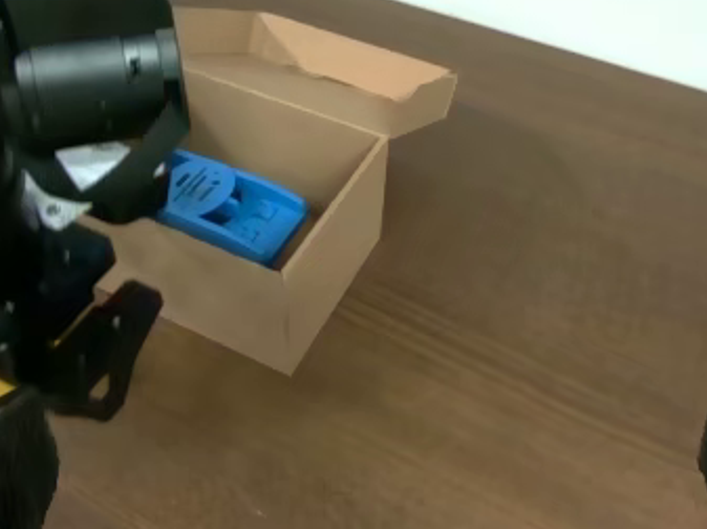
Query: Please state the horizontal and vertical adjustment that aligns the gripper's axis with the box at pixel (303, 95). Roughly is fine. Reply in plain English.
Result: You'd move 6 cm to the left and 9 cm down.
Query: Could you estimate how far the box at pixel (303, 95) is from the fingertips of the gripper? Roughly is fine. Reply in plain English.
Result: That's about 43 cm.
